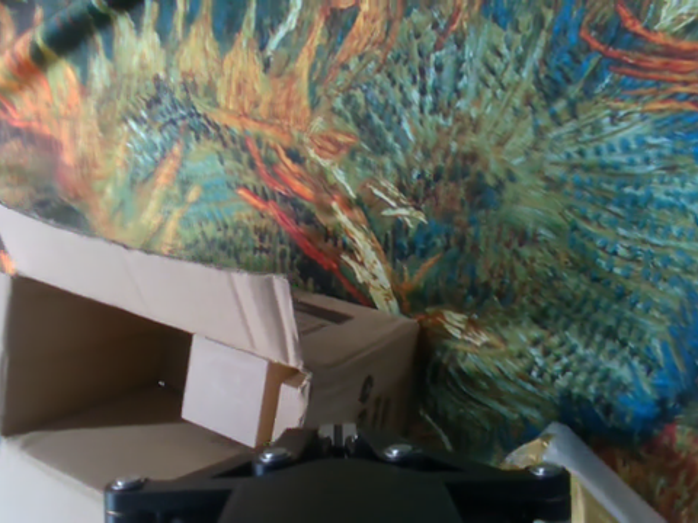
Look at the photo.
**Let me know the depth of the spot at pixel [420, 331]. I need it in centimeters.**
Roughly 42.3 cm.

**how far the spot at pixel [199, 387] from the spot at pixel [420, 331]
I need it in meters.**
Roughly 0.148 m.

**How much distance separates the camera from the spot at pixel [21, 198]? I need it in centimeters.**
Roughly 57.8 cm.

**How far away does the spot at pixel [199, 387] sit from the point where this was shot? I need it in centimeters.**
Roughly 42.9 cm.

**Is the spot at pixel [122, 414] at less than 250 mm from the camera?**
No.

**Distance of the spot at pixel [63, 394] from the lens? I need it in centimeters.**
Roughly 43.8 cm.

